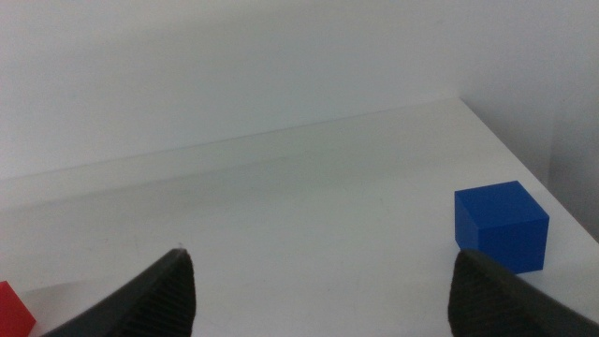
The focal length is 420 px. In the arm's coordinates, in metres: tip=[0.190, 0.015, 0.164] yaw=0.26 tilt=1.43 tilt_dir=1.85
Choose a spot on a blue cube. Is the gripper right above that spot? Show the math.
Blue cube: at (502, 226)
Going straight down, the gripper lands: below the picture
Offset right in the picture: about 0.114 m
Offset up in the picture: about 0.146 m
Picture right, in the arm's axes = (cos(yaw), sin(yaw)) = (cos(0.26), sin(0.26)) = (0.966, 0.257)
Picture up, in the arm's axes = (-sin(yaw), cos(yaw)) = (-0.257, 0.966)
Move = offset right * picture right + offset up * picture up = 0.114 * (0.966, 0.257) + 0.146 * (-0.257, 0.966) = (0.073, 0.170) m
Target = tip + move = (0.190, 0.015) + (0.073, 0.170) = (0.263, 0.185) m
Length of the move = sqrt(0.073^2 + 0.170^2) = 0.185 m
Lined up (within 0.02 m)? 0.185 >= 0.02, so no
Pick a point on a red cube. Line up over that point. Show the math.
Red cube: at (11, 309)
Going straight down, the gripper lands: below the picture
Offset right in the picture: about -0.270 m
Offset up in the picture: about 0.160 m
Picture right, in the arm's axes = (cos(yaw), sin(yaw)) = (cos(0.26), sin(0.26)) = (0.966, 0.257)
Picture up, in the arm's axes = (-sin(yaw), cos(yaw)) = (-0.257, 0.966)
Move = offset right * picture right + offset up * picture up = -0.270 * (0.966, 0.257) + 0.160 * (-0.257, 0.966) = (-0.302, 0.085) m
Target = tip + move = (0.190, 0.015) + (-0.302, 0.085) = (-0.112, 0.100) m
Length of the move = sqrt((-0.302)^2 + 0.085^2) = 0.314 m
Lined up before moving (within 0.02 m)? 0.314 >= 0.02, so no
